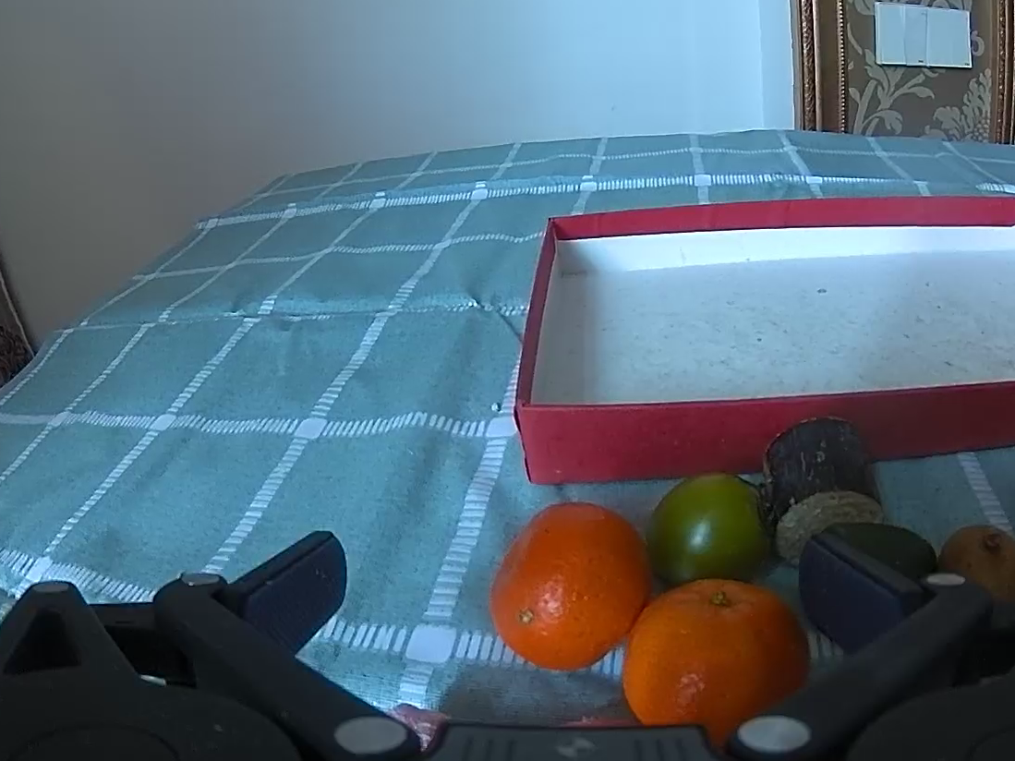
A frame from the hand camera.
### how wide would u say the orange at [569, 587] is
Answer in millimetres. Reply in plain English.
The width across the orange at [569, 587] works out to 35 millimetres.

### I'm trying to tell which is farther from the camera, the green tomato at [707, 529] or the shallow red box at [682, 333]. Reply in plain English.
Of the green tomato at [707, 529] and the shallow red box at [682, 333], the one with the larger depth is the shallow red box.

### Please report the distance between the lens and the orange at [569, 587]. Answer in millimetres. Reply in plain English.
The scene depth at the orange at [569, 587] is 154 millimetres.

